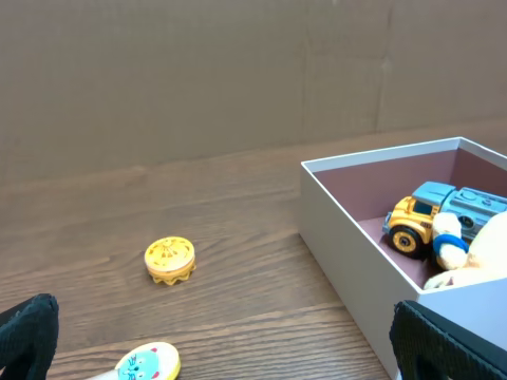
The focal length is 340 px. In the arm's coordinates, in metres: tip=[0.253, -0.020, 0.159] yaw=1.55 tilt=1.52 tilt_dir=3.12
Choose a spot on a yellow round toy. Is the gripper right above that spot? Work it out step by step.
Yellow round toy: pixel (170, 253)
Where the gripper would land: below the image
Gap right in the image: about -0.066 m
Gap up in the image: about 0.208 m
Image right, in the arm's axes = (cos(yaw), sin(yaw)) = (cos(1.55), sin(1.55)) = (0.021, 1.000)
Image up, in the arm's axes = (-sin(yaw), cos(yaw)) = (-1.000, 0.021)
Move = gap right * image right + gap up * image up = -0.066 * (0.021, 1.000) + 0.208 * (-1.000, 0.021) = (-0.209, -0.062) m
Target = tip + move = (0.253, -0.020) + (-0.209, -0.062) = (0.044, -0.082) m
Length of the move = sqrt((-0.209)^2 + (-0.062)^2) = 0.218 m
Lined up (within 0.02 m)? 0.218 >= 0.02, so no
